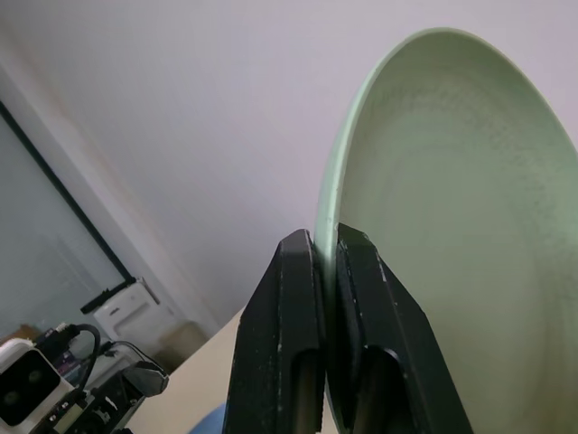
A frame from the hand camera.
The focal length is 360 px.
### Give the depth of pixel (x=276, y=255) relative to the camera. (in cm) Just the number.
7.7

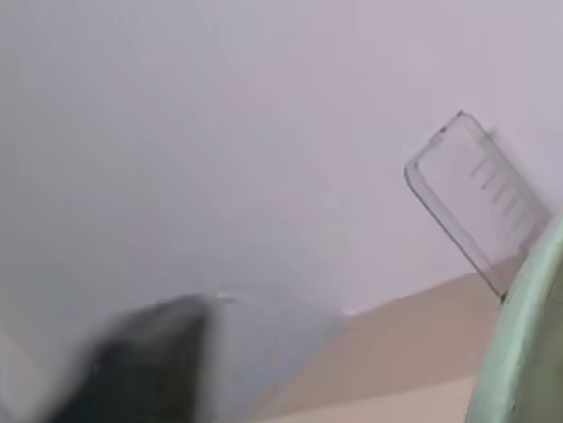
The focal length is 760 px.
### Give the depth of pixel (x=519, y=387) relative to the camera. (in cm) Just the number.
8.9

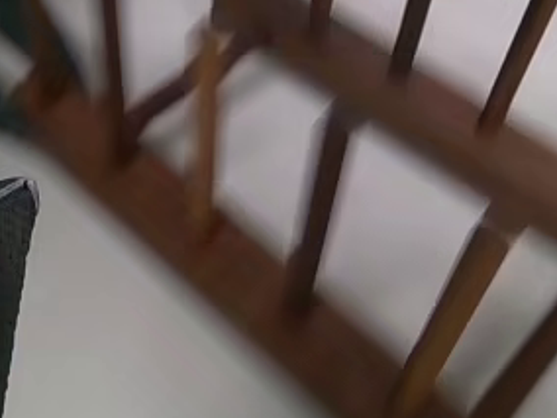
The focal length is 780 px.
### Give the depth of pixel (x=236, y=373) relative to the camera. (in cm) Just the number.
23.1

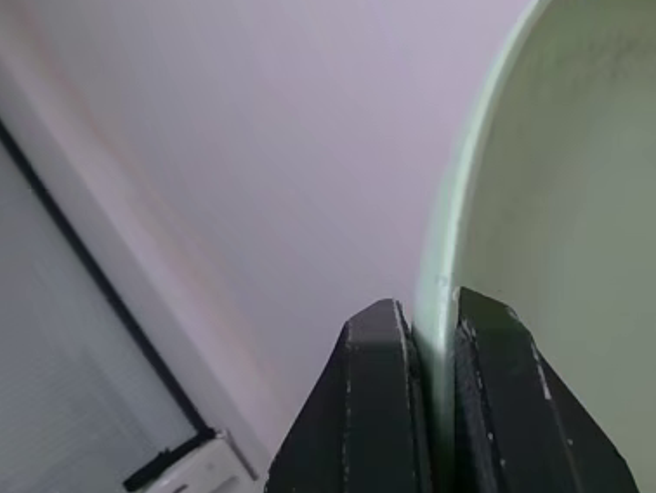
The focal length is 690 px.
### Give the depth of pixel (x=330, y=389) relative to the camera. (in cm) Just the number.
7.2

